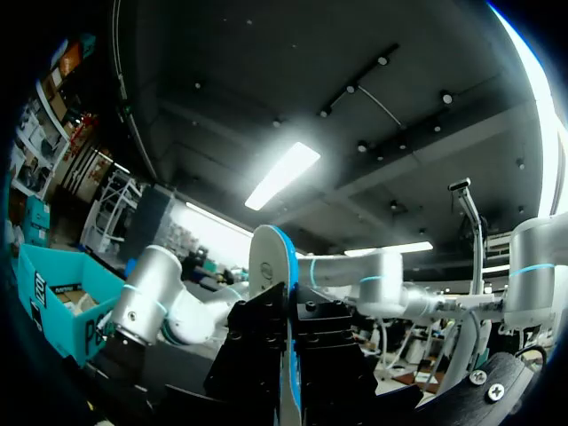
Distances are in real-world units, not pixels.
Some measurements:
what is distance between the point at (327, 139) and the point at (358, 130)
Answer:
0.43 m
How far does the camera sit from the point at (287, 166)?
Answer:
2.17 m
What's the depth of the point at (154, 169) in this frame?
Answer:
3.41 m
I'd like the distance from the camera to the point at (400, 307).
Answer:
0.40 m
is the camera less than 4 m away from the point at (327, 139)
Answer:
Yes
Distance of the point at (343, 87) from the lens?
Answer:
1.44 m
